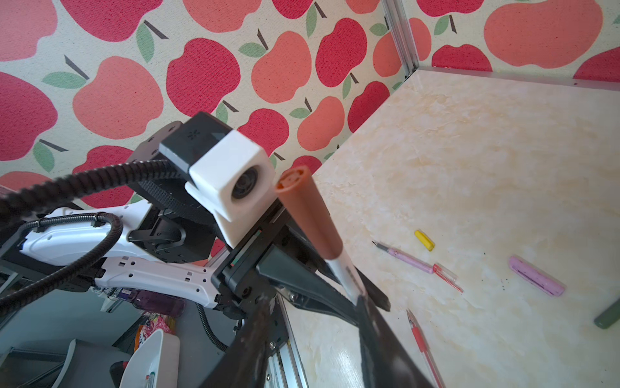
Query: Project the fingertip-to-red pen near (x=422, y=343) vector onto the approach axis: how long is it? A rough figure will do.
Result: 126 millimetres
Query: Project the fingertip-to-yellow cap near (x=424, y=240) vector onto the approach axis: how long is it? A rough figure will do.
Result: 249 millimetres
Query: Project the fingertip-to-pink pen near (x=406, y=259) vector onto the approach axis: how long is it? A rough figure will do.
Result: 238 millimetres
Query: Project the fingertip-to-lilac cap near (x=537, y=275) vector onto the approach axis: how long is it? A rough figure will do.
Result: 142 millimetres
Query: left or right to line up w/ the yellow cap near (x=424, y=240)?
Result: right
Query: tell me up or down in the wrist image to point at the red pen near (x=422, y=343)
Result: down
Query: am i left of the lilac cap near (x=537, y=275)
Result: yes
